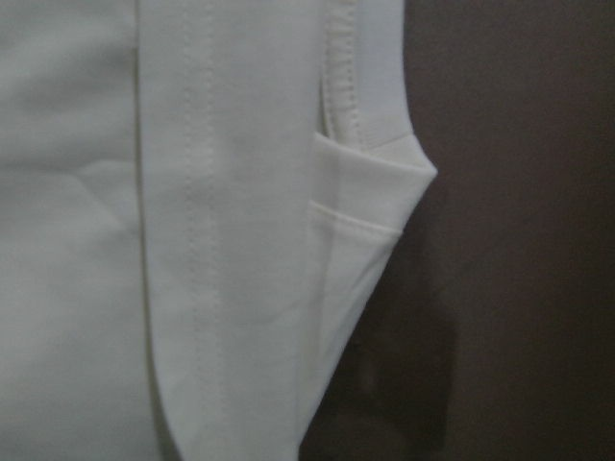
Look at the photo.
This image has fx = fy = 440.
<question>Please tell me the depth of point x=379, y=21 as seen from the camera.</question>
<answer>Approx. 13.8cm</answer>
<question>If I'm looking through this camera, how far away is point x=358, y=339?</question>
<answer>Approx. 15.1cm</answer>
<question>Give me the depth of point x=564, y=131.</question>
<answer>Approx. 15.6cm</answer>
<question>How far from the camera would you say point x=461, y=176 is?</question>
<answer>Approx. 15.2cm</answer>
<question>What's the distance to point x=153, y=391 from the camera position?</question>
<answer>Approx. 13.3cm</answer>
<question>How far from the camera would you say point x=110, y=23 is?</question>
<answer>Approx. 12.3cm</answer>
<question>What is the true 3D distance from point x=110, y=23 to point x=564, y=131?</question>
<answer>Approx. 15.1cm</answer>
